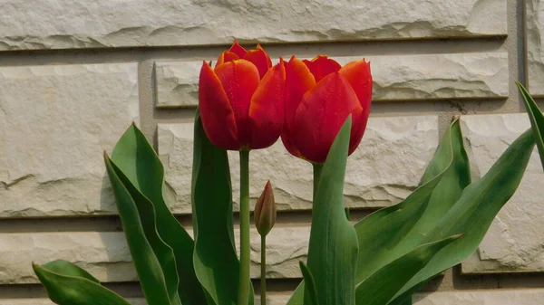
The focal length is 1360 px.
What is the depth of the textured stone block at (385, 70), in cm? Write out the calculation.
Edges: (155, 83), (508, 75)
Actual size ~ 26.0 cm
Size in the image = sqrt((508 - 155)**2 + (83 - 75)**2) = 353 px
Distance from the camera = focal length * actual size / size in the image = 1360 * 26.0 / 353 = 100.2 cm
